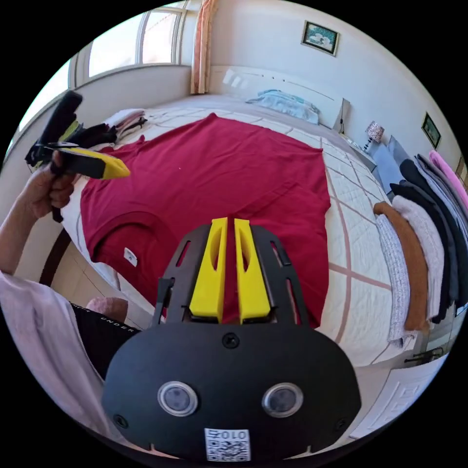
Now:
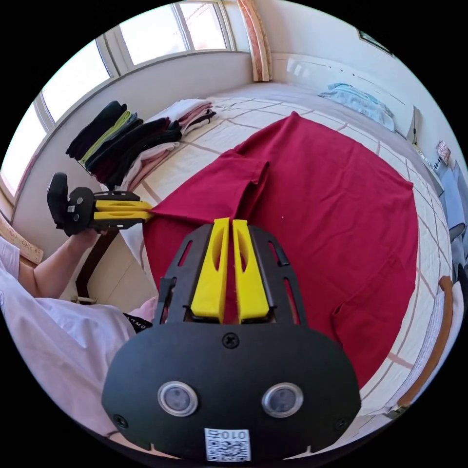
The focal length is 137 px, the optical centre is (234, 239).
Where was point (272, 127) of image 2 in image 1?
[187, 125]
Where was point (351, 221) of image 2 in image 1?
[242, 166]
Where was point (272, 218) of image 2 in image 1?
[173, 172]
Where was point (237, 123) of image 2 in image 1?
[162, 126]
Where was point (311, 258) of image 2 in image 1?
[203, 188]
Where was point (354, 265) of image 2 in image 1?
[247, 189]
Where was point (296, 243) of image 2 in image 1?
[191, 181]
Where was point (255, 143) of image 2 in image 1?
[171, 135]
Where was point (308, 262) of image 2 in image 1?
[201, 191]
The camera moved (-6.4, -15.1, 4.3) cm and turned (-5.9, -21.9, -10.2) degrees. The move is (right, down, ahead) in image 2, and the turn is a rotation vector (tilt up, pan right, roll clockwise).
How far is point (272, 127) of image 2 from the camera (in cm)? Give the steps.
Same point in image 1: (187, 125)
Lens distortion: too large to triangulate
Depth ≈ 36.2 cm
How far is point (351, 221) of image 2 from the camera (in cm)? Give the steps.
Same point in image 1: (242, 166)
Lens distortion: too large to triangulate
Depth ≈ 20.4 cm
